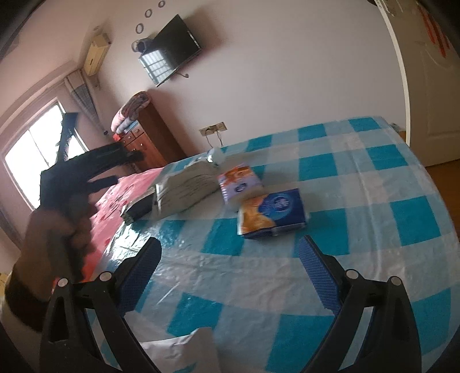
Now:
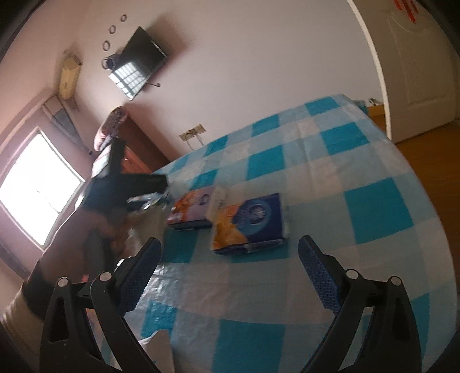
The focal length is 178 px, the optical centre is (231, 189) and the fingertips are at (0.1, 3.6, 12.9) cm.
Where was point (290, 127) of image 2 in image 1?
[337, 138]
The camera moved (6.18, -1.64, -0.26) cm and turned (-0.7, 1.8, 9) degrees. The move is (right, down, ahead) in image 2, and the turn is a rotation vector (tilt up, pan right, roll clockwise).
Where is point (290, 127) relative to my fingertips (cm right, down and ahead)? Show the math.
Same point in image 1: (337, 138)
Lens distortion: too large to triangulate
Depth by eye ≈ 26.1 cm
Right of the camera ≈ 9.4 cm
Down from the camera ≈ -10.0 cm
Offset = (right, down, depth) − fingertips = (9.4, -10.0, 26.1) − (0.1, 3.6, 12.9) = (9.3, -13.6, 13.2) cm
Between the fingers? no
